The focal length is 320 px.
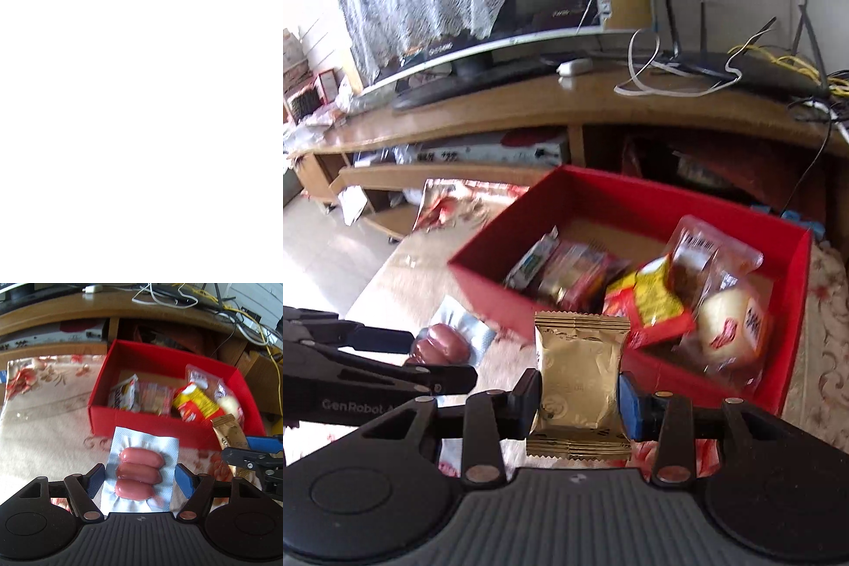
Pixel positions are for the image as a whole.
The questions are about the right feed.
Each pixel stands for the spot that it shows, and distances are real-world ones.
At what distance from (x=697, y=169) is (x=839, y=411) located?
37.0 cm

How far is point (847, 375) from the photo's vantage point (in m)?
0.199

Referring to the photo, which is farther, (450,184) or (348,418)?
(450,184)

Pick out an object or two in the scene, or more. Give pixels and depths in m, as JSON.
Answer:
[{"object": "gold packet", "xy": [579, 383], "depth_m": 0.139}, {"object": "round bun", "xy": [734, 329], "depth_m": 0.191}]

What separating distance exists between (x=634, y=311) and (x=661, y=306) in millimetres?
22

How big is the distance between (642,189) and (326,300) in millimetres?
1015

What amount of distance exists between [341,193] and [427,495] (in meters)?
1.159

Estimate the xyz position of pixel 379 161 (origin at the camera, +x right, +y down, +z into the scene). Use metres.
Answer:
(-0.426, -0.282, 0.617)

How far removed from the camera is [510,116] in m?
0.361

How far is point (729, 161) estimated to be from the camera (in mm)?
376

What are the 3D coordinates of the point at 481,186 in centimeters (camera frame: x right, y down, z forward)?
(-12.7, -14.6, 46.3)

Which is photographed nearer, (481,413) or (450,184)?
(481,413)

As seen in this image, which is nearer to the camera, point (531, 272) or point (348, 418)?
point (348, 418)

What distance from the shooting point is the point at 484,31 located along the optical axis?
47.0cm

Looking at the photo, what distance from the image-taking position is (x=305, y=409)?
8.7 cm

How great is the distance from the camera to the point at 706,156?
15.17 inches

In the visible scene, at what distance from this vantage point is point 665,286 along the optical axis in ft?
0.788

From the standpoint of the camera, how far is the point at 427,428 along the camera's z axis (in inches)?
2.78
